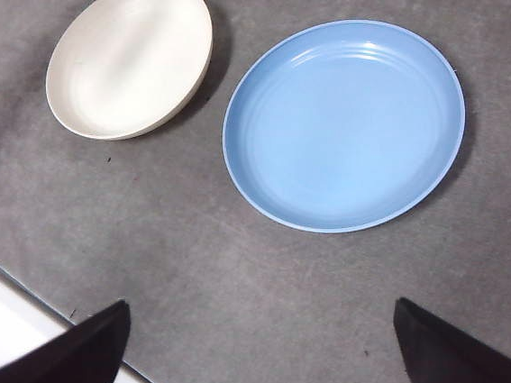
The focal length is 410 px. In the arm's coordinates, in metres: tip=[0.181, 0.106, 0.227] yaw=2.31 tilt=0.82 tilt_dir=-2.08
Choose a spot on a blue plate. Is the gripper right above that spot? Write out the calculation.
Blue plate: at (346, 125)
Where the gripper would land: (350, 357)
Gap right in the picture ≈ 0.012 m
Gap up in the picture ≈ 0.193 m
Picture right, in the arm's axes = (cos(yaw), sin(yaw)) = (cos(2.31), sin(2.31)) = (-0.674, 0.739)
Picture up, in the arm's axes = (-sin(yaw), cos(yaw)) = (-0.739, -0.674)
Move = gap right × picture right + gap up × picture up = 0.012 × (-0.674, 0.739) + 0.193 × (-0.739, -0.674) = (-0.151, -0.121) m
Target = tip + move = (0.181, 0.106) + (-0.151, -0.121) = (0.030, -0.015) m
Distance to move = √((-0.151)² + (-0.121)²) = 0.193 m
Lined up (within 0.02 m)? 0.193 ≥ 0.02, so no
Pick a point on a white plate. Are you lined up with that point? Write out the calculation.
White plate: at (129, 68)
Where the gripper would land: (350, 357)
Gap right in the picture ≈ -0.217 m
Gap up in the picture ≈ 0.305 m
Picture right, in the arm's axes = (cos(yaw), sin(yaw)) = (cos(2.31), sin(2.31)) = (-0.674, 0.739)
Picture up, in the arm's axes = (-sin(yaw), cos(yaw)) = (-0.739, -0.674)
Move = gap right × picture right + gap up × picture up = -0.217 × (-0.674, 0.739) + 0.305 × (-0.739, -0.674) = (-0.079, -0.366) m
Target = tip + move = (0.181, 0.106) + (-0.079, -0.366) = (0.102, -0.260) m
Distance to move = √((-0.079)² + (-0.366)²) = 0.374 m
Lined up (within 0.02 m)? 0.374 ≥ 0.02, so no
